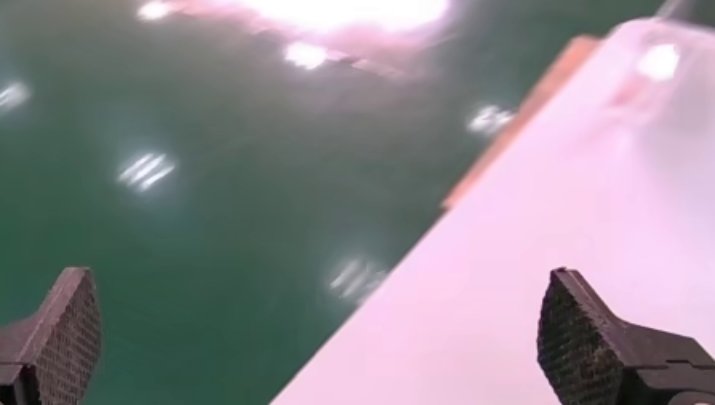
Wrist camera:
Input: depth of the spot at pixel (699,245)
Options: 43.9 cm | 63.7 cm
Output: 63.7 cm
Input: Depth to the spot at pixel (400,351), please.
Options: 80.3 cm | 56.0 cm | 39.1 cm
Output: 56.0 cm
Input: the spot at pixel (704,144) or the spot at pixel (471,400) nearer to camera
Options: the spot at pixel (471,400) | the spot at pixel (704,144)
Output: the spot at pixel (471,400)
